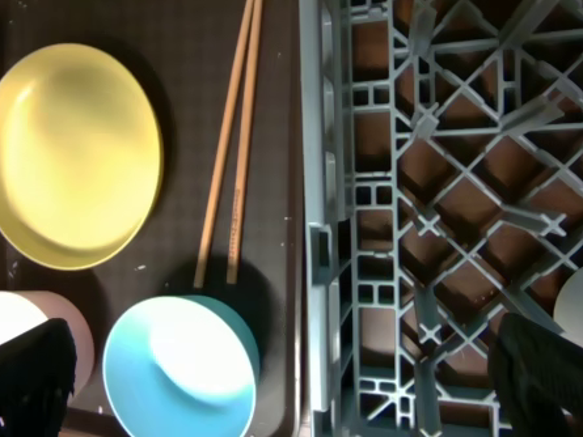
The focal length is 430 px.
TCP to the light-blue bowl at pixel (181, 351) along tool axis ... 186 millimetres
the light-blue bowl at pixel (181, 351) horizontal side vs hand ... Left
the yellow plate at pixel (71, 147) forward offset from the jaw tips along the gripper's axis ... 278 millimetres
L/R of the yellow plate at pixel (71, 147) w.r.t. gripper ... Left
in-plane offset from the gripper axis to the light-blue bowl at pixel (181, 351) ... 76 millimetres left, 181 millimetres down
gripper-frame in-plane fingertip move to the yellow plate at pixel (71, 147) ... 178 millimetres left, 39 millimetres down
